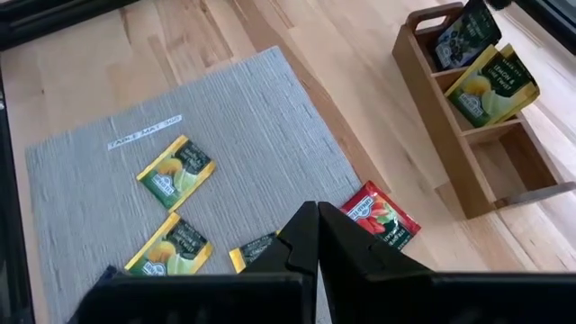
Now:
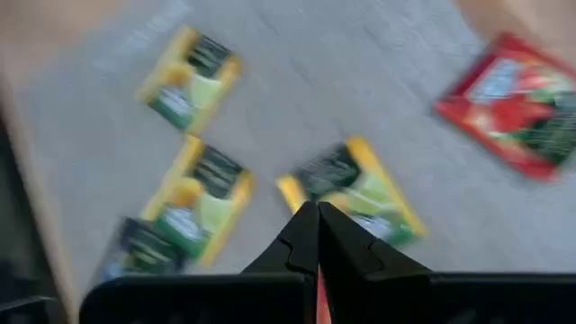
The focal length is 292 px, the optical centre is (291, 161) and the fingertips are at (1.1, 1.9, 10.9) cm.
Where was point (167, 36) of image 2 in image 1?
[167, 138]
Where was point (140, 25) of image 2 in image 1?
[148, 126]
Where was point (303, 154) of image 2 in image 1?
[248, 236]
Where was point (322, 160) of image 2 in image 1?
[260, 241]
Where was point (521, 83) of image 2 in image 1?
[375, 211]
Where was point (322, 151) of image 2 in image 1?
[261, 236]
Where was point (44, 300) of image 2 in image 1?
out of view
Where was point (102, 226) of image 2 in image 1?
[88, 271]
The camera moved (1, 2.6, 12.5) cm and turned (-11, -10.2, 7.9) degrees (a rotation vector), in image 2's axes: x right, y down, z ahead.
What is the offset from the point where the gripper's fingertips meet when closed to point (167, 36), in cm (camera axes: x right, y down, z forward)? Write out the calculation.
In image 1: (167, 138)
Lens distortion: small
Corrected for the turn = (167, 138) rotated by (11, 10.2, -7.9) degrees = (216, 97)
Parallax in y = 97 − 36 = 61 px
Pixels from centre = 97 − 161 = -64 px
Depth = (focal length × move down − pixels from centre × move ahead) / parallax = (292 × 2.6 − (-64) × 12.5) / 61 = (759.2 − (-800)) / 61 = 1559.2 / 61 = 25.6 cm
Right of the camera = (x − centre x) × depth / focal length = (167 − 291) × 25.6 / 292 = -10.9 cm
Down from the camera = (y − centre y) × depth / focal length = (36 − 161) × 25.6 / 292 = -11.0 cm
Offset = (right, down, depth) − fingertips = (-10.9, -11.0, 25.6) − (1.1, 1.9, 10.9) = (-12.0, -12.9, 14.7) cm
Between the fingers? no
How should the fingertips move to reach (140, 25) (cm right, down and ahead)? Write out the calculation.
In image 1: (148, 126)
Lens distortion: small
Corrected for the turn = (148, 126) rotated by (11, 10.2, -7.9) degrees = (197, 88)
Parallax in y = 88 − 25 = 63 px
Pixels from centre = 88 − 161 = -73 px
Depth = (focal length × move down − pixels from centre × move ahead) / parallax = (292 × 2.6 − (-73) × 12.5) / 63 = (759.2 − (-912.5)) / 63 = 1671.7 / 63 = 26.5 cm
Right of the camera ≈ -13.8 cm
Down from the camera ≈ -12.5 cm
Offset = (right, down, depth) − fingertips = (-13.8, -12.5, 26.5) − (1.1, 1.9, 10.9) = (-14.9, -14.4, 15.6) cm
Between the fingers? no
